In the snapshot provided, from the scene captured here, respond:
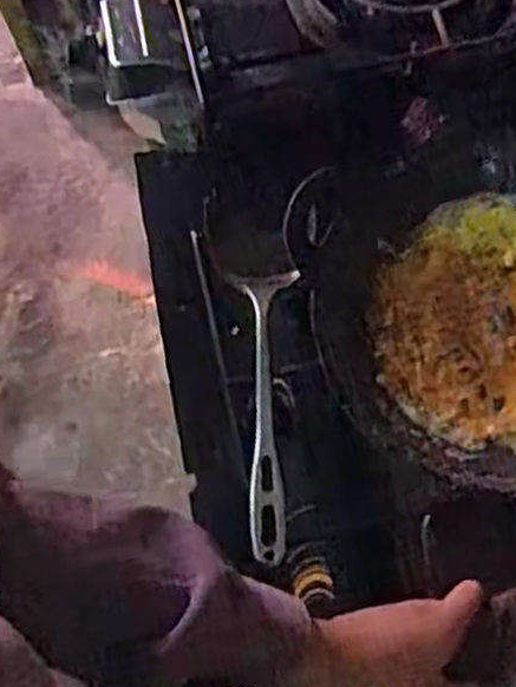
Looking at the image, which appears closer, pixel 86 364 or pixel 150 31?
pixel 150 31

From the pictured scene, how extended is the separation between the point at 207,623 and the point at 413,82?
0.63 meters

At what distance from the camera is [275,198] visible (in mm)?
785

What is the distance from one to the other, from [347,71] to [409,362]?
0.37 meters

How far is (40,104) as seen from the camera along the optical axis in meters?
1.81

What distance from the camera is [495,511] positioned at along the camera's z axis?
0.74 meters

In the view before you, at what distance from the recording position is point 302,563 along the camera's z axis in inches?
29.30

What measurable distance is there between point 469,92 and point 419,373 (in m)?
0.35

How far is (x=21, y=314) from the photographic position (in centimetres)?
165.0

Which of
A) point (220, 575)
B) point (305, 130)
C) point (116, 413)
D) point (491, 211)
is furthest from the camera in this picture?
point (116, 413)

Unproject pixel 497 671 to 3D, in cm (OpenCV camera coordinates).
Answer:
(14.6, 20.0, 54.4)

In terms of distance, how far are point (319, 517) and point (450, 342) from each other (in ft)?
0.59

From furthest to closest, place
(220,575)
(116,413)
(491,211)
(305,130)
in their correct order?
(116,413), (305,130), (491,211), (220,575)

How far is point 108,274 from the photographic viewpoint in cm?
162.5

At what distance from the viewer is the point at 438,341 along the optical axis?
721 millimetres

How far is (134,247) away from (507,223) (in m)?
0.97

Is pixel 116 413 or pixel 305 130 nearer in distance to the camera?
pixel 305 130

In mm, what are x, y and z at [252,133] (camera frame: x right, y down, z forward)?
(-5, -223, 972)

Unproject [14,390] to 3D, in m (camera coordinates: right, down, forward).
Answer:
(-0.415, 0.080, 1.600)

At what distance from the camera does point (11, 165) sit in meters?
1.75

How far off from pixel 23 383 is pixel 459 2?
1006 mm

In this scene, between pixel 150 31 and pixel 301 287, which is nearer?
pixel 301 287

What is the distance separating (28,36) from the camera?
5.431ft
